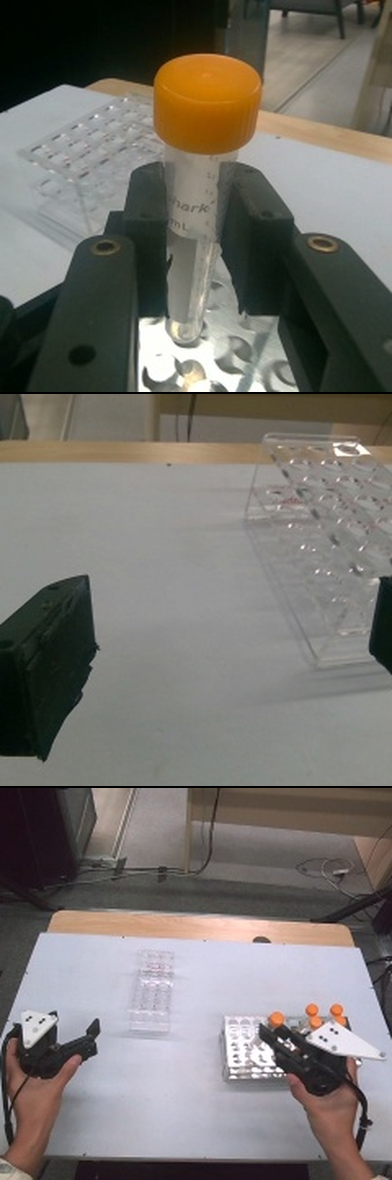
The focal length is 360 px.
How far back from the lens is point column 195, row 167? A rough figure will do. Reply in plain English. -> It's roughly 69 mm from the lens.
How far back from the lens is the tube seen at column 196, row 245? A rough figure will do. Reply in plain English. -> It's roughly 91 mm from the lens.
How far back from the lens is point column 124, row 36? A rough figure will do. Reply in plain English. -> It's roughly 1354 mm from the lens.
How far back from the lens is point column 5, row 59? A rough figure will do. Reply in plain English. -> It's roughly 974 mm from the lens.
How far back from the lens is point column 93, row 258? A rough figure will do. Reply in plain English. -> It's roughly 67 mm from the lens.
